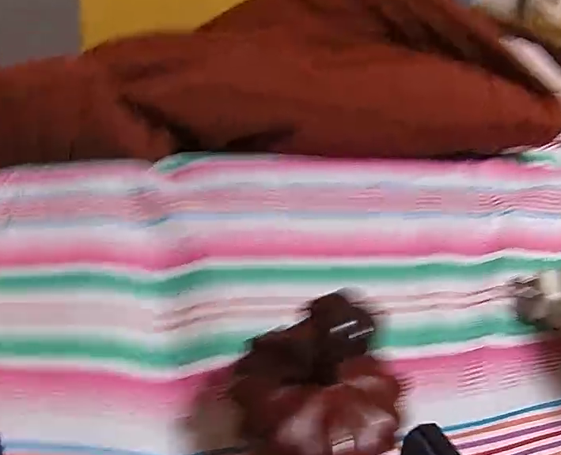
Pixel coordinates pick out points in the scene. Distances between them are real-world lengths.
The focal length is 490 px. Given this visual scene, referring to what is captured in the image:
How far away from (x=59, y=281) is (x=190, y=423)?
107 millimetres

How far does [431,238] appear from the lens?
292mm

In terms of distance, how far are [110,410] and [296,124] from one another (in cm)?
23.6

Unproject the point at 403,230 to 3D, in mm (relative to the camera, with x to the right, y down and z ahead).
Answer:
(76, 1, 296)

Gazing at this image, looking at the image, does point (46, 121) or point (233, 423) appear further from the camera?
point (46, 121)

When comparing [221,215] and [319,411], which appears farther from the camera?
[221,215]

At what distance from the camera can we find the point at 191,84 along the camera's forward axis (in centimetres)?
36.2

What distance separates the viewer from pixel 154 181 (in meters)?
0.319

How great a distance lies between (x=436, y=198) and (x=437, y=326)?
12.4 centimetres

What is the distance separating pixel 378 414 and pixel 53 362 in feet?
0.457

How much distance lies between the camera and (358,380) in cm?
16.1

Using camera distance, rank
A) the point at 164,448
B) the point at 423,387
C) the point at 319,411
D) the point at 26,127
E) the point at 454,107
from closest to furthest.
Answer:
the point at 319,411, the point at 164,448, the point at 423,387, the point at 26,127, the point at 454,107

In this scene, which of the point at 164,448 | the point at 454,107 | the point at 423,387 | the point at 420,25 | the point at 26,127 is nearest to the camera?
the point at 164,448

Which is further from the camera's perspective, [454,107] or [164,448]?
[454,107]

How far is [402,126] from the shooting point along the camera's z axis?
35.3 centimetres

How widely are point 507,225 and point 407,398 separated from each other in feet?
0.578

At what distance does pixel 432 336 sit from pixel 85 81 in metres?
0.294

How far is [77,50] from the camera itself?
74.5 cm

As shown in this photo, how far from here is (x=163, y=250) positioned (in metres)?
0.262

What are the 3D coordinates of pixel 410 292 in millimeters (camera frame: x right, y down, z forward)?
(70, 33, 251)

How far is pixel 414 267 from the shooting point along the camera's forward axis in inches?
10.57

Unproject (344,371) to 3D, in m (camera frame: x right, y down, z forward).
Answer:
(0.023, 0.049, 0.161)

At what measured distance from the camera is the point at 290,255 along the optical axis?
0.264 meters
